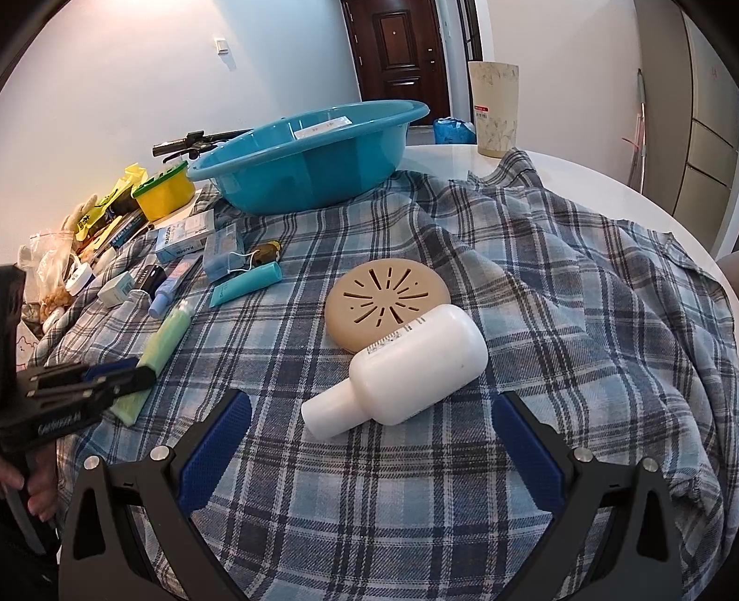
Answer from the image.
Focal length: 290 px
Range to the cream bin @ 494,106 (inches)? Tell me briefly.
I'd say 13.3 inches.

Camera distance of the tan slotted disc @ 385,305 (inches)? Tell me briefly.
Somewhere near 6.9 inches.

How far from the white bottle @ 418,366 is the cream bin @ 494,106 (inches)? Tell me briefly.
Roughly 17.0 inches.

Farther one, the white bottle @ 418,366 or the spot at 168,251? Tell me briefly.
That's the spot at 168,251.

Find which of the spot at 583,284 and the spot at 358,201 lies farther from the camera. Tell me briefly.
Farther: the spot at 358,201

